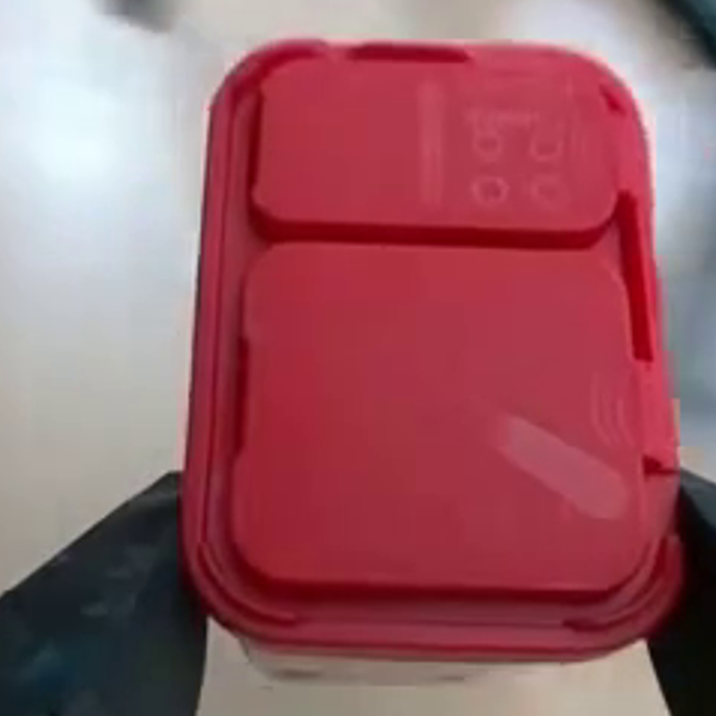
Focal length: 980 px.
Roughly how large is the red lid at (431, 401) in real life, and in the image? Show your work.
Real size ≈ 6.1 cm
Edge pixels: (431, 43), (431, 660)
Size in the image = 660 − 43 = 617 px
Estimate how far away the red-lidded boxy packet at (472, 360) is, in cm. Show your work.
Real size ≈ 4.4 cm
Edge pixels: (193, 360), (663, 360)
Size in the image = 663 − 193 = 470 px
Depth = focal length × real size ÷ size in the image = 980 × 4.4 ÷ 470 = 9.2 cm
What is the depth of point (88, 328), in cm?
26.5
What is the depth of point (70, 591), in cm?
7.6
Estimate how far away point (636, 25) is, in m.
0.444
